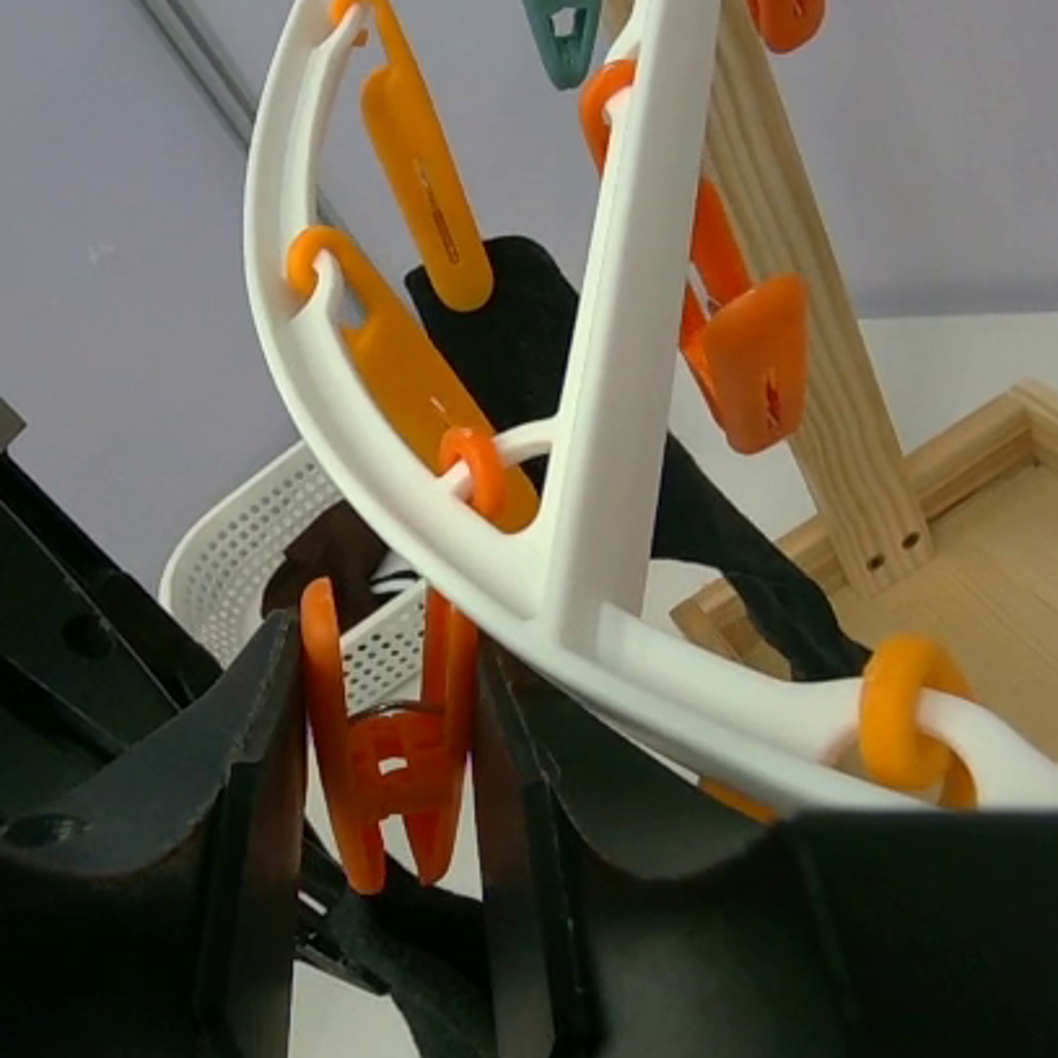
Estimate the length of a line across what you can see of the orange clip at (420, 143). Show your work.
Real span: about 1.5 cm
Edges: (380, 158), (443, 135)
Span in the image = sqrt((443 - 380)^2 + (158 - 135)^2) = 67 px
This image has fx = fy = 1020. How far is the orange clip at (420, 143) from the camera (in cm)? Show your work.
Depth = focal length * real span / span in the image = 1020 * 1.5 / 67 = 22.8 cm
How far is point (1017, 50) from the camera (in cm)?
53.5
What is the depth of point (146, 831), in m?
0.073
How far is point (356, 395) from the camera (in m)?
0.139
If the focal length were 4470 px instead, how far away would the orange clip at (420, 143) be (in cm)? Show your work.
Depth = focal length * real span / span in the image = 4470 * 1.5 / 67 = 100.1 cm
